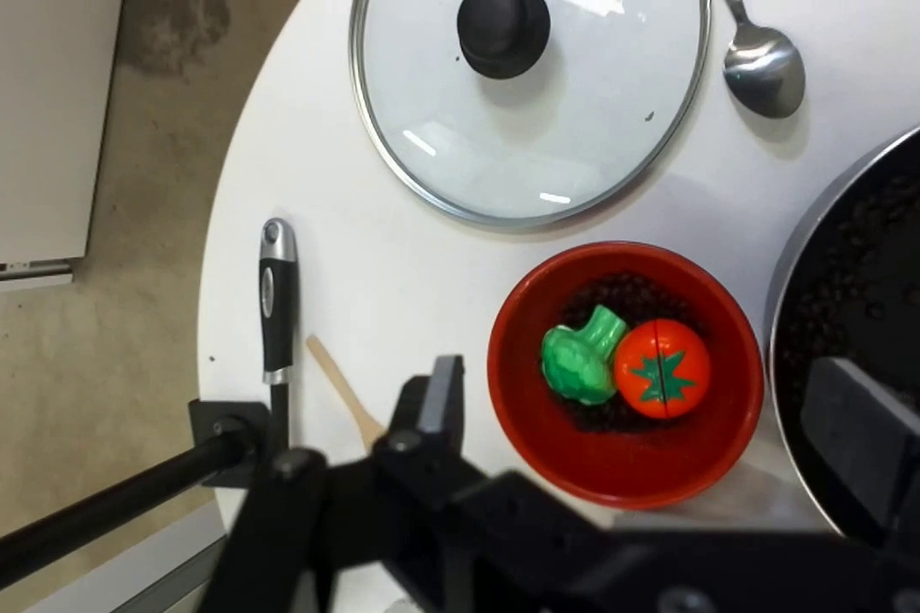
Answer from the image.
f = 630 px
Question: Measured side to side, is the red toy tomato larger than 0.1 meters? Format: JSON
Answer: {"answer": false}

